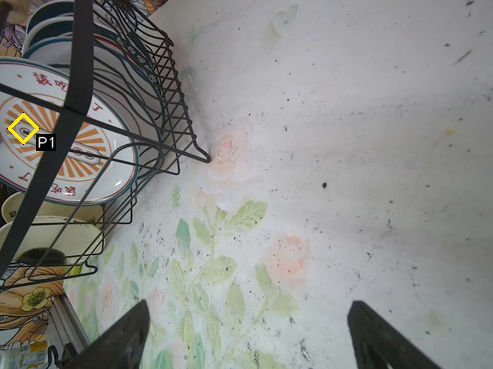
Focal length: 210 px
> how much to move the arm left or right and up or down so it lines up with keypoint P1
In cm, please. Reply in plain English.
The offset is 26.7 cm to the left and 4.4 cm up.
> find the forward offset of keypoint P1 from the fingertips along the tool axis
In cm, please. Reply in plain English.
It's 19.7 cm.
